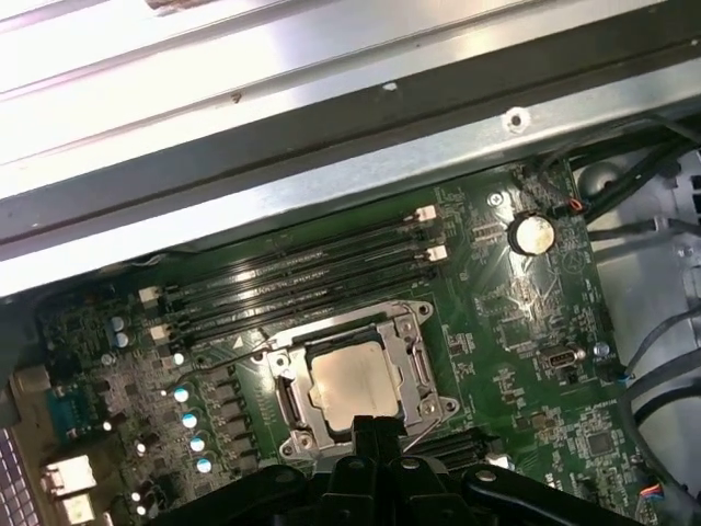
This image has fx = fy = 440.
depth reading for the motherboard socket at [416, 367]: 23 cm
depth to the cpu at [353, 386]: 23 cm
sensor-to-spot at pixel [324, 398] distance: 24 cm
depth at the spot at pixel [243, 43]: 26 cm
